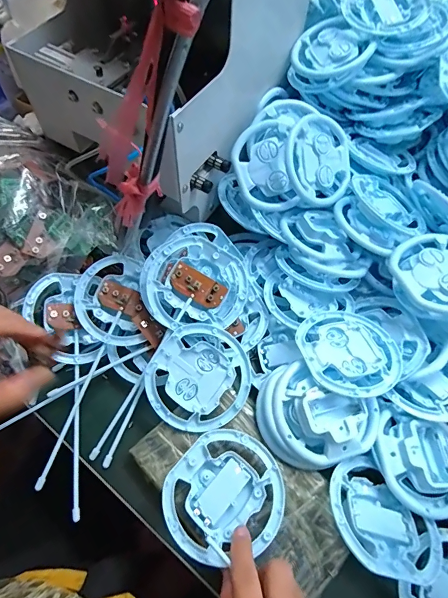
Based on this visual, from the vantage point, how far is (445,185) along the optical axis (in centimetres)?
50.9

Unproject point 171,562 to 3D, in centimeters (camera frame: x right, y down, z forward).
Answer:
(-10.0, 49.9, 71.6)

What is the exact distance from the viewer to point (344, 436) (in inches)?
13.65

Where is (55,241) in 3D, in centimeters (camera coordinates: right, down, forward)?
(-19.3, -6.6, 43.2)

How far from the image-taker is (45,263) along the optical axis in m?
0.423

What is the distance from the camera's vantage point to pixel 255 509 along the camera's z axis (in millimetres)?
336

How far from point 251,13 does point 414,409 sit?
1.617ft

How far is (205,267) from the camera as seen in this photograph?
42.1 cm

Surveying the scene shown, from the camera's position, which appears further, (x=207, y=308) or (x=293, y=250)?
(x=293, y=250)

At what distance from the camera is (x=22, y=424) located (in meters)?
0.721

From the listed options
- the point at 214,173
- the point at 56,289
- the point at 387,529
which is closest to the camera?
the point at 387,529

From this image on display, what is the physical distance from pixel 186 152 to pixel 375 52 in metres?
0.274

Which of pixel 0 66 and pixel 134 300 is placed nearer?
pixel 134 300

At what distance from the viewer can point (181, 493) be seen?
0.353 m

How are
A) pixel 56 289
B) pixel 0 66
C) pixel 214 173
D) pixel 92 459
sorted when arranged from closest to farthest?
pixel 92 459 → pixel 56 289 → pixel 214 173 → pixel 0 66

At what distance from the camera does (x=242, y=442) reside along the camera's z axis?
0.358 metres

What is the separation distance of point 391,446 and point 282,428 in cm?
10.8

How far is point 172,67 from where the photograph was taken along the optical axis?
205mm

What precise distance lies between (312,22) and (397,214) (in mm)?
291

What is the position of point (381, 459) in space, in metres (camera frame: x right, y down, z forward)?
(0.149, 0.152, 0.358)

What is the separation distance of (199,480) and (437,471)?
0.223 meters

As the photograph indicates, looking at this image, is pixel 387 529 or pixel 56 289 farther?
pixel 56 289

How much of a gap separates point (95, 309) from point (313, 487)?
0.290 m
